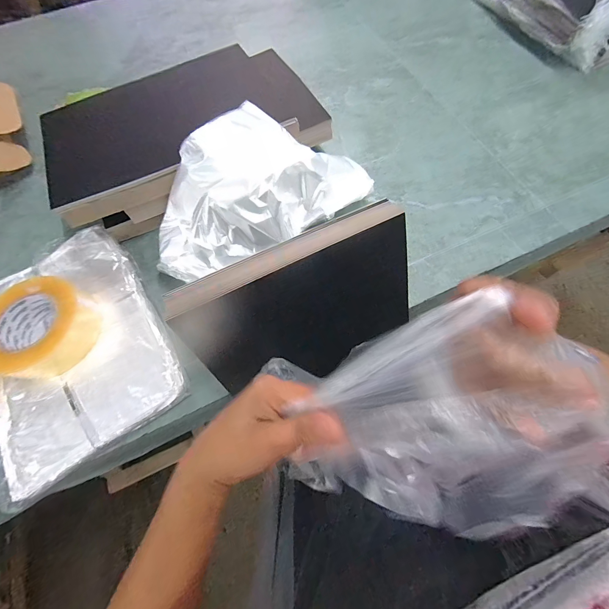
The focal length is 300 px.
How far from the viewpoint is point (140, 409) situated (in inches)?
16.33

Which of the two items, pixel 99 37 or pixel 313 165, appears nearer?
pixel 313 165

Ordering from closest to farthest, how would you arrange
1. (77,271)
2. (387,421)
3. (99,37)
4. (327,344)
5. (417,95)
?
(387,421) < (327,344) < (77,271) < (417,95) < (99,37)

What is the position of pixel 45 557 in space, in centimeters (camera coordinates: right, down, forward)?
(-94.0, 91.9, 121.9)

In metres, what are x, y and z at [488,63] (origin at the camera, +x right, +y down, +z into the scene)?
(0.418, -0.544, 0.631)

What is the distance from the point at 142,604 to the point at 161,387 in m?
0.223

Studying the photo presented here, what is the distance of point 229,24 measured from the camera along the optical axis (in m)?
0.771

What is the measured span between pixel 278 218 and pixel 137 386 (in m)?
0.297

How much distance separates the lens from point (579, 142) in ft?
1.710

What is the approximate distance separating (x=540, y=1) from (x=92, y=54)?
3.661 ft

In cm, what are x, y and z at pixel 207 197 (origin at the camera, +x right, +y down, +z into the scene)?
(-13.0, -14.7, 41.2)

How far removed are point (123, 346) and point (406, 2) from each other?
1077mm

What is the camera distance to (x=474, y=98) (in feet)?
1.955

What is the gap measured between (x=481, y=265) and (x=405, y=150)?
27.2 cm

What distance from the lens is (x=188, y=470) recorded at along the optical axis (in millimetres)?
234

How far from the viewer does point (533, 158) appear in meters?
0.526

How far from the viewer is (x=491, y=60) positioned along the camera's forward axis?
632 mm

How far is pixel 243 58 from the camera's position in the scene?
0.556 m

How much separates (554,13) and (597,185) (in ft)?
1.327

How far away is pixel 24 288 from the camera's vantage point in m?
0.446

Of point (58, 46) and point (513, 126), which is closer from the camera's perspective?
point (513, 126)

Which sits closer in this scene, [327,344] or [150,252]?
[327,344]

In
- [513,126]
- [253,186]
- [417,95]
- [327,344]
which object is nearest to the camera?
[327,344]
